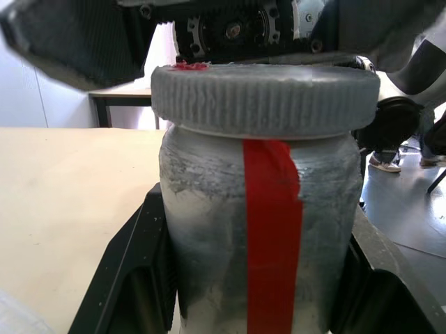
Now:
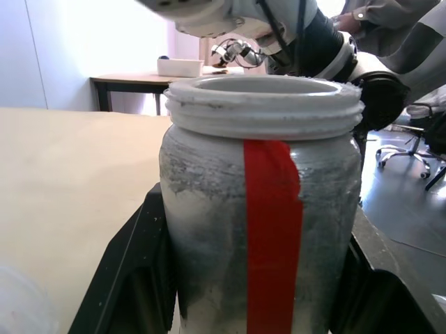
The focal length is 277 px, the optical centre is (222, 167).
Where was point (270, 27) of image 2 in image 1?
moved
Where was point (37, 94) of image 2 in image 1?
[37, 112]
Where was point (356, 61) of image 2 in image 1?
moved
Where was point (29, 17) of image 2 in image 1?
hidden
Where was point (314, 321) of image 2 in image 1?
on the gripper
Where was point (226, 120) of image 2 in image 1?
moved
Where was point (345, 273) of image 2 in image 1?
on the gripper
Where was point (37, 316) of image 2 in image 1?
out of view
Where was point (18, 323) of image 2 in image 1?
out of view
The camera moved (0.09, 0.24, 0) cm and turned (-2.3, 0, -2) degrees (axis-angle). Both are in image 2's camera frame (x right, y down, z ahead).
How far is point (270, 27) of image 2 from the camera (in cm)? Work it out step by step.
Match in image 1: it moved, so can't triangulate
Estimated depth ≈ 20.8 cm
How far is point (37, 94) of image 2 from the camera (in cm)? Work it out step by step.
Match in image 1: (37, 112)
Lens distortion: small
With the camera's turn undone = (37, 112) rotated by (2.3, 0, 2) degrees = (38, 94)
Parallax in x = 38 - 37 = 1 px, too small to triangulate
Estimated depth ≈ 86.0 cm
